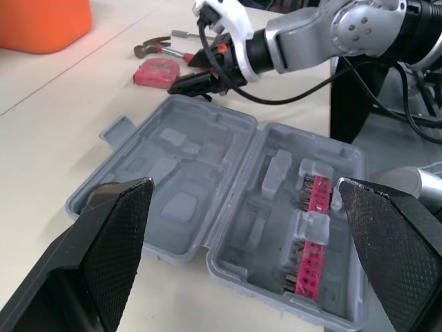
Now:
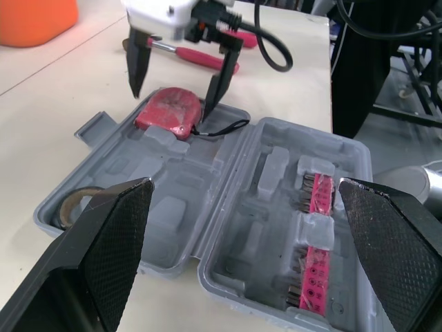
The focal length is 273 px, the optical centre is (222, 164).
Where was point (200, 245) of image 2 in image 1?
[210, 236]
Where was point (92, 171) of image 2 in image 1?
[114, 169]
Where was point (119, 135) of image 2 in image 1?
[137, 136]
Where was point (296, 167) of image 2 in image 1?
[298, 169]
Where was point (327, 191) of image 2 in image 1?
[325, 192]
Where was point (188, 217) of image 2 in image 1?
[199, 212]
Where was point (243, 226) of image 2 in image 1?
[248, 221]
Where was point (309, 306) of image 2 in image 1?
[303, 292]
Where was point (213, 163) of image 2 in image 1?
[221, 164]
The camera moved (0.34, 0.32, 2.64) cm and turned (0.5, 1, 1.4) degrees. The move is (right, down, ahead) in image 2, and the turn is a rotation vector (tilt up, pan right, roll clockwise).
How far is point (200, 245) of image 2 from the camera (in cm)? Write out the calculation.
In image 1: (210, 236)
Lens distortion: small
Without the rotation = (210, 236) rotated by (-0.5, -1, -1.4) degrees = (207, 239)
Disparity in x = 207 − 200 = 7 px, too small to triangulate
Estimated depth ≈ 19.2 cm
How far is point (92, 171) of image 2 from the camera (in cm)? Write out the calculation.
In image 1: (114, 169)
Lens distortion: small
Without the rotation = (114, 169) rotated by (-0.5, -1, -1.4) degrees = (109, 174)
Disparity in x = 109 − 92 = 17 px
Pixels from centre = 109 − 222 = -113 px
Depth = (focal length × move right − pixels from centre × move ahead) ÷ disparity = (273 × 0.34 − (-113) × 2.64) ÷ 17 = (92.82 − (-298.32)) ÷ 17 = 391.14 ÷ 17 = 23.0 cm
